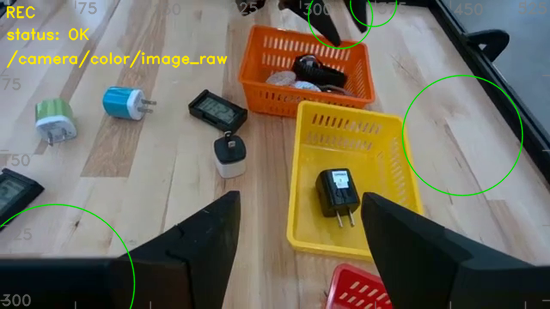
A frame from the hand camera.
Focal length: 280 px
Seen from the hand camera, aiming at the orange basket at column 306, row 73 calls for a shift up.
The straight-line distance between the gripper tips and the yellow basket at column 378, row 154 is 24 cm.
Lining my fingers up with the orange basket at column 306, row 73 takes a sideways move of 3 cm right.
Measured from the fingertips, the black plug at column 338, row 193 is 16 cm away.
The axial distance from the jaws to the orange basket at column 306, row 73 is 28 cm.
